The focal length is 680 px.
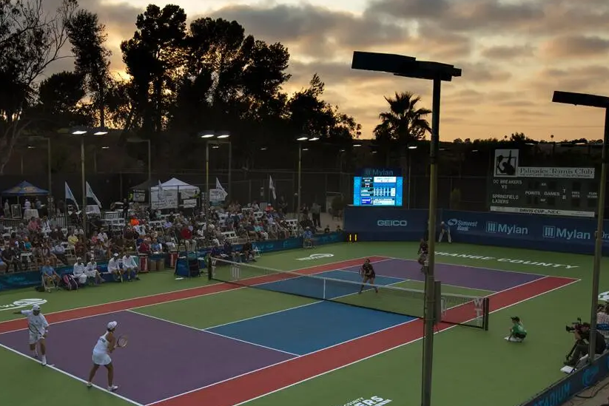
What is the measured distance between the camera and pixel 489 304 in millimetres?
26151

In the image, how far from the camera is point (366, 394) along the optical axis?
16.4 m

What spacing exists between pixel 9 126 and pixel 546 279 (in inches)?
1778

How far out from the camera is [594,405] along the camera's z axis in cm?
1638

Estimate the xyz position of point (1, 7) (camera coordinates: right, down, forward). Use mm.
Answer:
(-24848, -16076, 54215)

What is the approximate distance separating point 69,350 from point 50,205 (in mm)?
24208

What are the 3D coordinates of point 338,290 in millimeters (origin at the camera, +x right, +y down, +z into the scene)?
(1341, 3564, 27941)

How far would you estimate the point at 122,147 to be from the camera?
72719 mm

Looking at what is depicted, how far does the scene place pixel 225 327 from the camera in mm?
22480

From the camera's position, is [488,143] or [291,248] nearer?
[291,248]

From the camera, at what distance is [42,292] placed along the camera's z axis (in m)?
26.7

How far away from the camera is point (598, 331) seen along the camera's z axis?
19.7m

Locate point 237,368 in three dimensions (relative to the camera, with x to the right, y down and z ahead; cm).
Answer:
(-182, 447, 1809)

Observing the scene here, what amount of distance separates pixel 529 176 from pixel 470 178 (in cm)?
1310

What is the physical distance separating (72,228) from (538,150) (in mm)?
42161

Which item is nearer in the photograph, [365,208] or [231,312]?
[231,312]

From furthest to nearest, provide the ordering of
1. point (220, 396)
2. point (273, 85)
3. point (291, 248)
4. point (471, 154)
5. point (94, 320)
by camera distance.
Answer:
point (273, 85), point (471, 154), point (291, 248), point (94, 320), point (220, 396)

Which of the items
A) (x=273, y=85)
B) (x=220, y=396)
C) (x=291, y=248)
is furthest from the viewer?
(x=273, y=85)

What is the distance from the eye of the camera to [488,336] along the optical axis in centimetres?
2247

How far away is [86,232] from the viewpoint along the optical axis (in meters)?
32.0

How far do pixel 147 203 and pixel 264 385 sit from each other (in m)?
31.4

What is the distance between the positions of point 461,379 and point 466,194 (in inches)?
1552

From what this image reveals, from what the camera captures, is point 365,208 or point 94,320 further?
point 365,208
